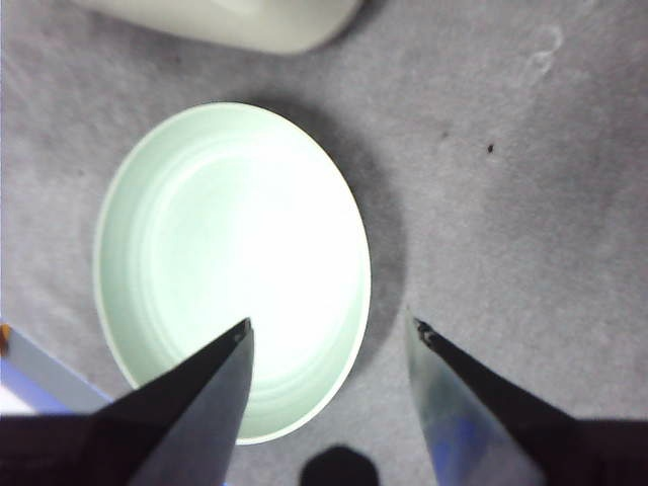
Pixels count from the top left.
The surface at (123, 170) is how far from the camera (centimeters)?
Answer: In this image, the depth of the surface at (123, 170) is roughly 29.8 cm.
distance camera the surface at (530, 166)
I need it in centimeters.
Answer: The distance between the lens and the surface at (530, 166) is 22.5 cm.
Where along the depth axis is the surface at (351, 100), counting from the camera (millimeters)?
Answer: The range from the camera to the surface at (351, 100) is 265 mm.
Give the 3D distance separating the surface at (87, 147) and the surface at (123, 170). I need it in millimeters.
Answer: The surface at (87, 147) and the surface at (123, 170) are 94 mm apart.
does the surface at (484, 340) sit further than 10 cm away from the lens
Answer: Yes
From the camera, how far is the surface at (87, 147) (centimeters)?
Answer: The camera is separated from the surface at (87, 147) by 36.5 cm.
